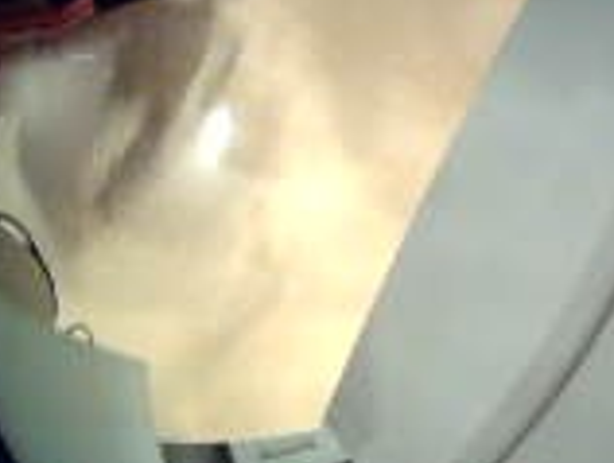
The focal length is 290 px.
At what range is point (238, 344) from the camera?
0.271 metres

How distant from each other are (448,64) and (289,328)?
0.273m

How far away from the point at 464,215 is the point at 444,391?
496 mm

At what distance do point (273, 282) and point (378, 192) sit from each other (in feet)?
0.368

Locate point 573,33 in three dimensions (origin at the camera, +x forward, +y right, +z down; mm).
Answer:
(412, 616, -521)

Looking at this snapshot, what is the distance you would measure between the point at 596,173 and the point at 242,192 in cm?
64.4

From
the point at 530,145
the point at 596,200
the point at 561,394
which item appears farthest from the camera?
the point at 530,145

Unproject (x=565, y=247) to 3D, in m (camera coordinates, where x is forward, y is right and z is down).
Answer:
(0.443, 0.516, 0.054)

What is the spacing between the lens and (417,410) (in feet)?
2.599

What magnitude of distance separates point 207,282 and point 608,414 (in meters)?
0.707

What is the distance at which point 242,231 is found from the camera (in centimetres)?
22.5

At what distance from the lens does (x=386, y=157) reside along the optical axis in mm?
228

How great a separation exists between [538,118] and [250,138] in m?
0.688

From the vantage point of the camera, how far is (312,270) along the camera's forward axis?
26.0 centimetres

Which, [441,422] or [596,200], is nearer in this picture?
[596,200]

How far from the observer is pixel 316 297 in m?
0.275

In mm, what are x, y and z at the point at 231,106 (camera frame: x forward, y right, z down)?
(183, -51, -72)

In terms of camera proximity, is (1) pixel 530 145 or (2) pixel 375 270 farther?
(1) pixel 530 145

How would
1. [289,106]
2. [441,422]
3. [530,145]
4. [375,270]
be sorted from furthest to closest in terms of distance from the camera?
[441,422], [530,145], [375,270], [289,106]

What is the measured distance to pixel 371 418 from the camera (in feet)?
3.232

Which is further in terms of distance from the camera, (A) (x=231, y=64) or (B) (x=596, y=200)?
(B) (x=596, y=200)

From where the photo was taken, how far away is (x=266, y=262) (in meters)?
0.242

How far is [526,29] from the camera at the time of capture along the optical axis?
542mm
